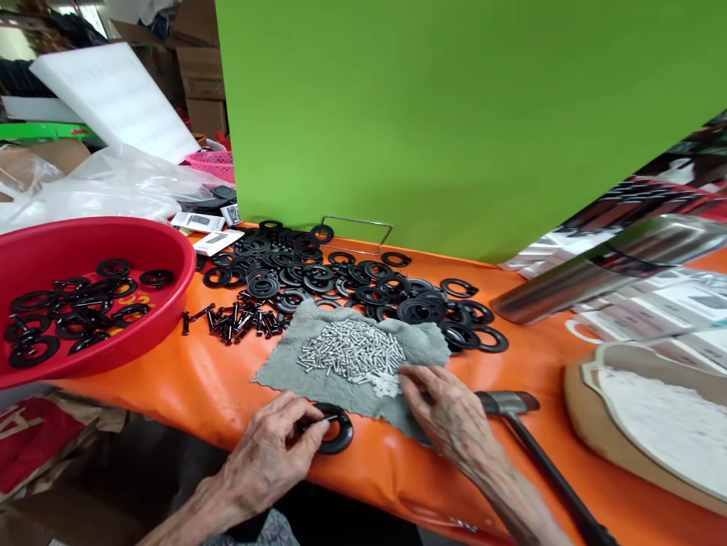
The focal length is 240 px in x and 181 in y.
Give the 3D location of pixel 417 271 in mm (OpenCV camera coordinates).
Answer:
(97, -4, 566)

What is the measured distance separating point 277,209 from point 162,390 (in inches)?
20.14

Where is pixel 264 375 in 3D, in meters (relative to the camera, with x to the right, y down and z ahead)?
(-0.127, 0.183, 0.295)

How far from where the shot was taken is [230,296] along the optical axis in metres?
0.370

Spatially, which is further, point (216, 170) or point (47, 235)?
point (216, 170)

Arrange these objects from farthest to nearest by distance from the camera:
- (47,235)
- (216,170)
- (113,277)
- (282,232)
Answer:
1. (216,170)
2. (282,232)
3. (113,277)
4. (47,235)

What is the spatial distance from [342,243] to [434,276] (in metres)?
0.204

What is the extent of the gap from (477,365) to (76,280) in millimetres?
690

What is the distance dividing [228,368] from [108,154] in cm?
61.4

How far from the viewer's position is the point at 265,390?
283 mm

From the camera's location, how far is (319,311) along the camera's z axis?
37.7 cm

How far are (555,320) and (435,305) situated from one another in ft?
0.808

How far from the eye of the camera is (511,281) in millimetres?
643

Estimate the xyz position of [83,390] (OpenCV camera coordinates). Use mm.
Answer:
(-349, 208, 197)

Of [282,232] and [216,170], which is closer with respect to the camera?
[282,232]

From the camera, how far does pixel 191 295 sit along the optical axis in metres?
0.349

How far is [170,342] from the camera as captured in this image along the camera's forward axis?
27.5 cm

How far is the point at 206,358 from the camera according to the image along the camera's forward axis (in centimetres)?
28.1

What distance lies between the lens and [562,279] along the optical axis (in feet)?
1.565

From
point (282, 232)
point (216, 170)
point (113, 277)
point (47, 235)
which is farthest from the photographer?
point (216, 170)

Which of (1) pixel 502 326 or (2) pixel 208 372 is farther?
(1) pixel 502 326

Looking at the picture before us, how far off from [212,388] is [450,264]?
55.7cm

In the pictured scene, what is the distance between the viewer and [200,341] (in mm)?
294
